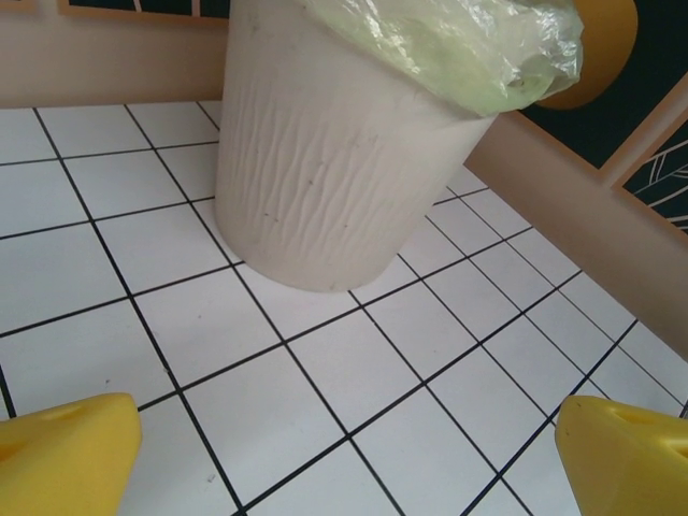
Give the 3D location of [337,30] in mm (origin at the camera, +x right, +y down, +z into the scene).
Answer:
(-3, -134, 247)

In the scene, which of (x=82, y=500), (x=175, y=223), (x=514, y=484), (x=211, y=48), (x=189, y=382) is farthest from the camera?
(x=211, y=48)

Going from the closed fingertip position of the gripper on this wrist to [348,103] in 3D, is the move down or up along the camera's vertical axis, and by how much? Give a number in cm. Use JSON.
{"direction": "up", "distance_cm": 13.8}

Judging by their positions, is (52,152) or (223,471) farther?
(52,152)

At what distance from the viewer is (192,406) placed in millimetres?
325

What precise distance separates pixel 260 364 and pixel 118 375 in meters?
0.110

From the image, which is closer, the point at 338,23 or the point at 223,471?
the point at 338,23

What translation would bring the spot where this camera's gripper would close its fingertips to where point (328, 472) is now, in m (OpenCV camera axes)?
(-0.012, 0.129, 0.232)

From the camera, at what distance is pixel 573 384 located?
0.478 meters

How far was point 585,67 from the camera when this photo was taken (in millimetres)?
638

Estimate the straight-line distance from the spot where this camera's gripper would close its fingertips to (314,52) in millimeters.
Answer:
236

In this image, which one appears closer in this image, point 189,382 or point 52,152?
point 189,382

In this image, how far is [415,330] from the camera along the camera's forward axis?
0.454m

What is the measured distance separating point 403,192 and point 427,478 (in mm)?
236

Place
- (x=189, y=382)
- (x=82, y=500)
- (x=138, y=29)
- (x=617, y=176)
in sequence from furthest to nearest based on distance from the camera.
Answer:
(x=617, y=176), (x=138, y=29), (x=189, y=382), (x=82, y=500)

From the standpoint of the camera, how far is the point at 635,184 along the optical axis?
0.629 meters

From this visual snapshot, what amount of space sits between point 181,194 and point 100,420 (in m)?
0.432

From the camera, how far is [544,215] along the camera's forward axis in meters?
0.737

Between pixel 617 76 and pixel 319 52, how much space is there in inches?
22.07

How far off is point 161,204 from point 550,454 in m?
0.467

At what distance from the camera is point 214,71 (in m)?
0.611

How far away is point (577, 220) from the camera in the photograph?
0.701 meters

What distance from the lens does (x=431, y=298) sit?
1.628ft

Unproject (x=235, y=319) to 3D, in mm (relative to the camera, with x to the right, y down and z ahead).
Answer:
(-97, 55, 391)

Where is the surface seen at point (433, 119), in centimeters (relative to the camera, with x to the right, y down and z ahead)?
(6.4, -9.8, 29.5)

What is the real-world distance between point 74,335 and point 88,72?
0.350 metres

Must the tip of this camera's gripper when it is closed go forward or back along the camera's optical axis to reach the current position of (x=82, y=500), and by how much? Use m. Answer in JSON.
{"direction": "back", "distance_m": 0.019}
